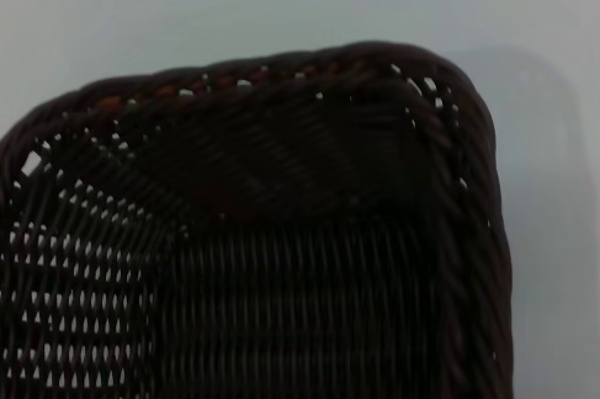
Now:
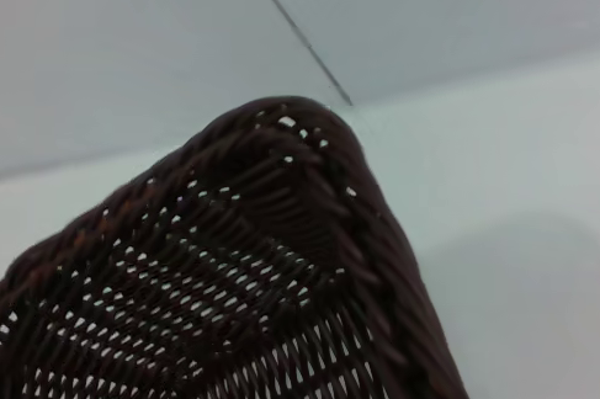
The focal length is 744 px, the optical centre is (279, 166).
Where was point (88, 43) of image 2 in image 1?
out of view
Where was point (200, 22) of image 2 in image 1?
out of view
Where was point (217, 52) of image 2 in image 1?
out of view
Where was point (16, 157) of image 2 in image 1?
out of view
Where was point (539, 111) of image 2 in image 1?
out of view
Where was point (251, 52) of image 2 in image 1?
out of view
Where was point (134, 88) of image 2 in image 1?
out of view
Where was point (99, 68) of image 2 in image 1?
out of view
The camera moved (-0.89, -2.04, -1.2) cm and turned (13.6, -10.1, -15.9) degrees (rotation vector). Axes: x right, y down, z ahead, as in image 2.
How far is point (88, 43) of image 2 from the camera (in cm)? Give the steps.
In image 1: out of view, so can't triangulate
Depth by eye ≈ 51.4 cm
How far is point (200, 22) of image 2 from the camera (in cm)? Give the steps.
In image 1: out of view, so can't triangulate
Depth by eye ≈ 47.2 cm
